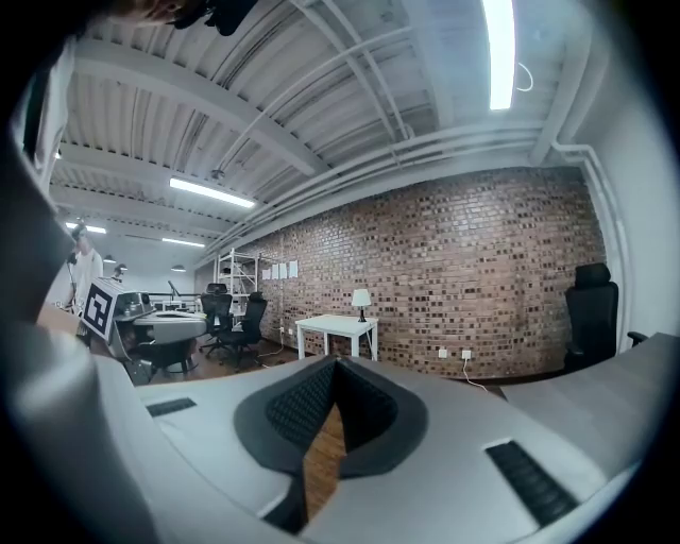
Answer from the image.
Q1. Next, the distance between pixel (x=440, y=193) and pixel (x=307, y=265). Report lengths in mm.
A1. 2075 millimetres

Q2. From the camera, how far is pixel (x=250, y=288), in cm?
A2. 341.6 centimetres

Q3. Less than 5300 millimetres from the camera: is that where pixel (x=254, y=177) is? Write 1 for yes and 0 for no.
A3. 1

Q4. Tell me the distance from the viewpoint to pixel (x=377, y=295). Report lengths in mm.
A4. 1863 millimetres

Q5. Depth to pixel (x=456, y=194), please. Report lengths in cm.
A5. 142.7 centimetres

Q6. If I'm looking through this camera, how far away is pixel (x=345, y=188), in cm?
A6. 220.8 centimetres

